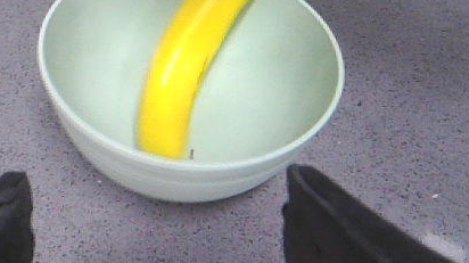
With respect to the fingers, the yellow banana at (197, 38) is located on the right.
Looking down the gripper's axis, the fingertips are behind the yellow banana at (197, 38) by 26.2 centimeters.
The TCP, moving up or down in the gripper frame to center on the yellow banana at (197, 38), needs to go 3.6 centimeters down.
